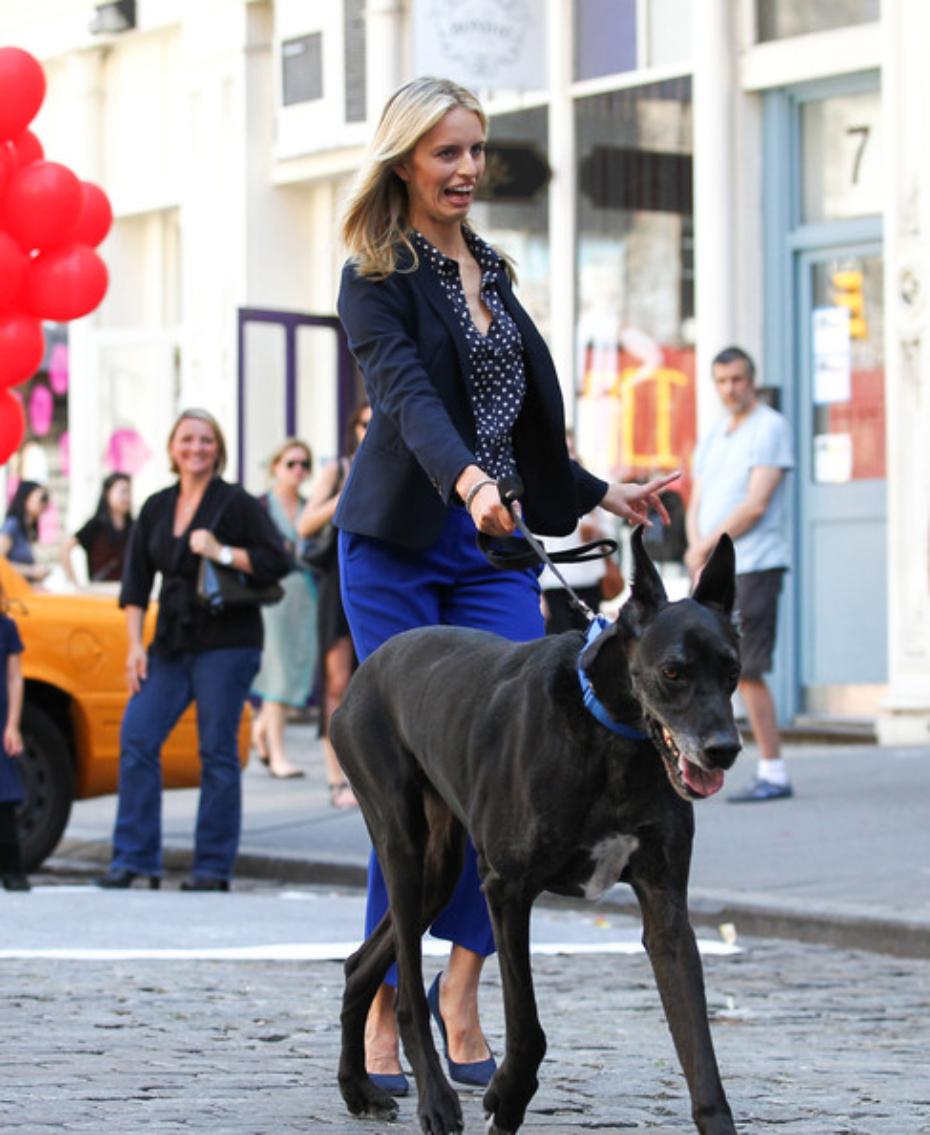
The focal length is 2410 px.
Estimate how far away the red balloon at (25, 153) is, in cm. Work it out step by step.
Edges: (7, 158), (41, 142)
Real size: about 16.2 cm
Apparent size = sqrt((41 - 7)^2 + (158 - 142)^2) = 38 px
Depth = focal length * real size / apparent size = 2410 * 16.2 / 38 = 1027.4 cm
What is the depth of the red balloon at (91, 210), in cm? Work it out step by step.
Edges: (98, 186), (88, 247)
Real size: about 28.1 cm
Apparent size = sqrt((98 - 88)^2 + (247 - 186)^2) = 62 px
Depth = focal length * real size / apparent size = 2410 * 28.1 / 62 = 1092.3 cm
